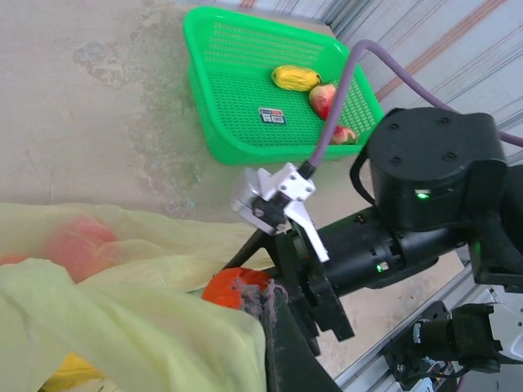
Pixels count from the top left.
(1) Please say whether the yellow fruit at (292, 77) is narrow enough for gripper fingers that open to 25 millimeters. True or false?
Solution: false
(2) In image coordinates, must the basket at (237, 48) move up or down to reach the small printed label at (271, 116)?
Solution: down
